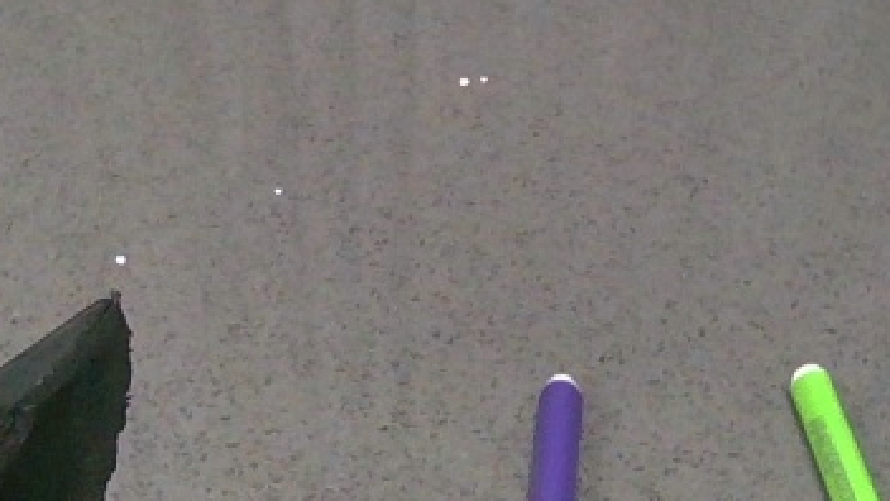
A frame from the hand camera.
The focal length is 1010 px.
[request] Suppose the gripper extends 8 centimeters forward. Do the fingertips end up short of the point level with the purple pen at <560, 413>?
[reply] Yes
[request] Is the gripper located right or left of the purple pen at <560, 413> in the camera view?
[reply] Left
